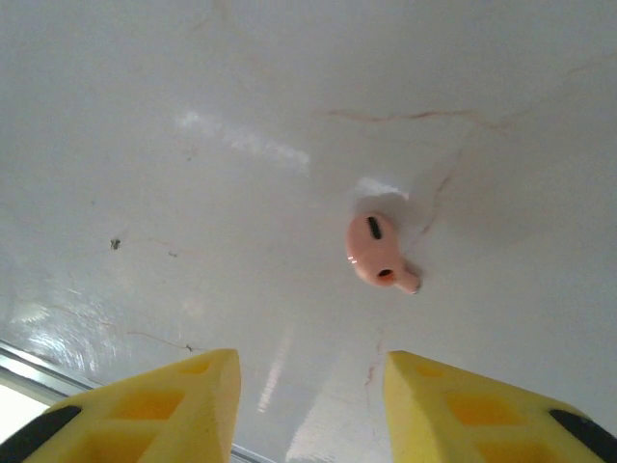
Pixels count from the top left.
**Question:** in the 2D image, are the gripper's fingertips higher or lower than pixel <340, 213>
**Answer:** Lower

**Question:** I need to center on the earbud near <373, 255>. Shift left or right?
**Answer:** Right

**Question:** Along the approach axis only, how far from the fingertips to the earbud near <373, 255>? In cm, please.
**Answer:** Approx. 2.2 centimeters

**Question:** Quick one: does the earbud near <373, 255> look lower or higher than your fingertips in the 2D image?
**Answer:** Higher

